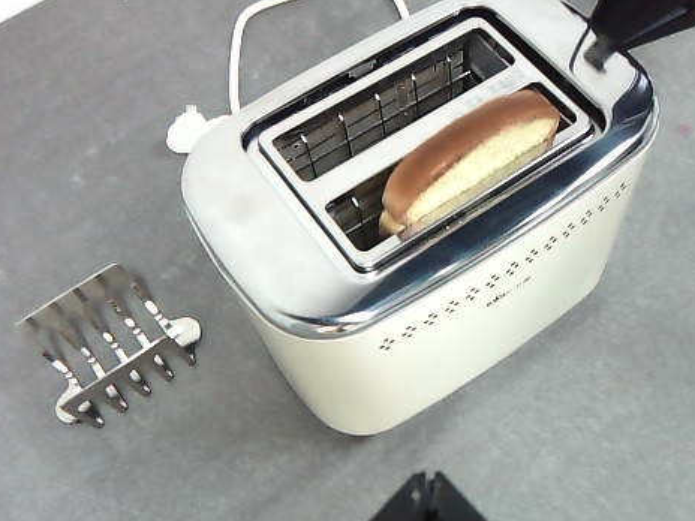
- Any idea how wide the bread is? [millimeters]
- I'd say 36 millimeters.
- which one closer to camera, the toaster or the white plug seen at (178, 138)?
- The toaster, I think.
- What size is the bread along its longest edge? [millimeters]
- 101 millimeters.
